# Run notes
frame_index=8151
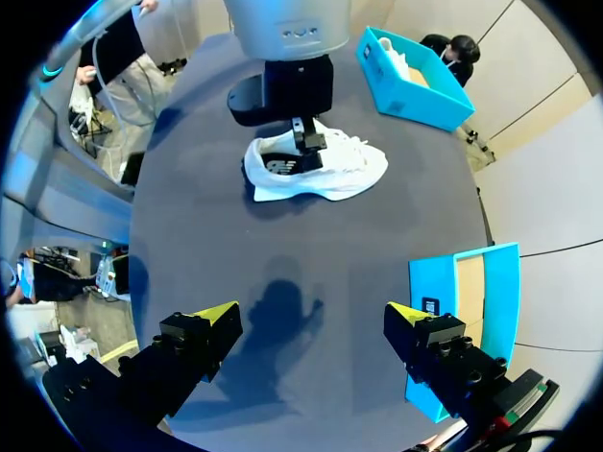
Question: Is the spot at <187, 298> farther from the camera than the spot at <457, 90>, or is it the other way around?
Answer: Farther: the spot at <457, 90>

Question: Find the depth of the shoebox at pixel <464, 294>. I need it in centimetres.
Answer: About 38.2 centimetres from the camera.

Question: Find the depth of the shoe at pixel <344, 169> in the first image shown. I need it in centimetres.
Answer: Roughly 33.6 centimetres from the viewpoint.

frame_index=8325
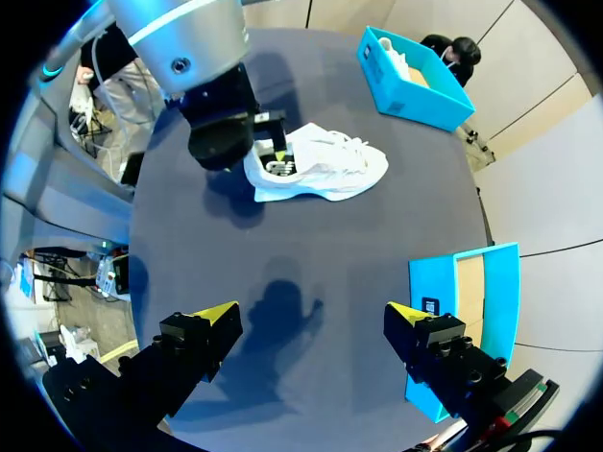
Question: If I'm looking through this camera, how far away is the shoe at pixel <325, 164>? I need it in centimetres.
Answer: It's roughly 30.6 centimetres from the lens.

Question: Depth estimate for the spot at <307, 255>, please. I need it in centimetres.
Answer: Looks like 38.1 centimetres.

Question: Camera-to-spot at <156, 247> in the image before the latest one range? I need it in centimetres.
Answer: The camera is 35.7 centimetres from the spot at <156, 247> in the image before the latest one.

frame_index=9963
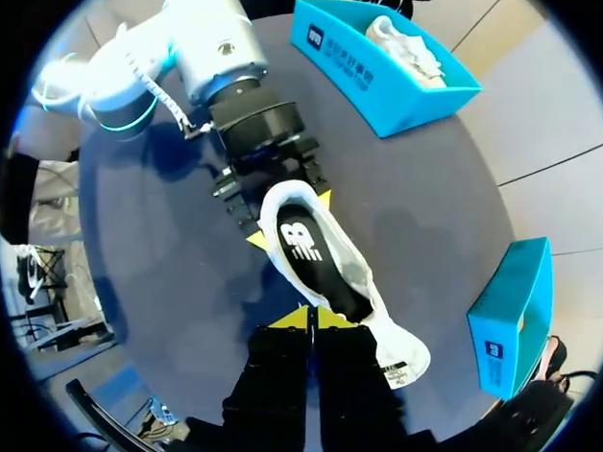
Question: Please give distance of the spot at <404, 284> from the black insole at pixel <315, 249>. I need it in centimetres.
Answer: Approximately 17.1 centimetres.

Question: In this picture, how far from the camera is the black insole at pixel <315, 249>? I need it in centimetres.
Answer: Roughly 24.9 centimetres.

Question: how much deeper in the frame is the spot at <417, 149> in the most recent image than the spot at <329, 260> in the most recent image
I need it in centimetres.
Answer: That's about 8.8 centimetres.

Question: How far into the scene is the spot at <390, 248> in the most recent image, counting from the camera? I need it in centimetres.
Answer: I'd estimate 29.9 centimetres.

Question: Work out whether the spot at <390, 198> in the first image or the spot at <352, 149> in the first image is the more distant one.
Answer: The spot at <390, 198> in the first image is the farther one.

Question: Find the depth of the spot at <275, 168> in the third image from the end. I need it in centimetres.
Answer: I'd estimate 36.8 centimetres.

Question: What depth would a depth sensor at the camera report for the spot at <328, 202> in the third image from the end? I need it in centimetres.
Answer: 40.7 centimetres from the camera.

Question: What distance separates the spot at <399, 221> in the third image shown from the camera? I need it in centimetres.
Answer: Its depth is about 30.8 centimetres.

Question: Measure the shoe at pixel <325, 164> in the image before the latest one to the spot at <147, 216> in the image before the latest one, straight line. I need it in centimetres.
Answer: Roughly 40.4 centimetres in a straight line.

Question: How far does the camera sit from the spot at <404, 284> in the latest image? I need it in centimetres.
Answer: About 29.2 centimetres.

